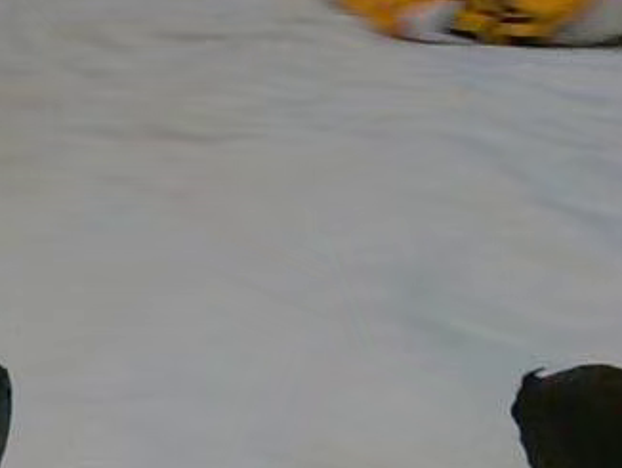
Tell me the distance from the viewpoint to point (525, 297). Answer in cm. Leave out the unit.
40.1
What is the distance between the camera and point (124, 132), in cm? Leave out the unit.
61.8
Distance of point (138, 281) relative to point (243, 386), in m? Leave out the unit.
0.115
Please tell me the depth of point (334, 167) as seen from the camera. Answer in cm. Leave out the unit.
53.1
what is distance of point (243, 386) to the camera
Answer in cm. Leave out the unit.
36.6
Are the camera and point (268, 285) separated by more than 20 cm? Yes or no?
Yes
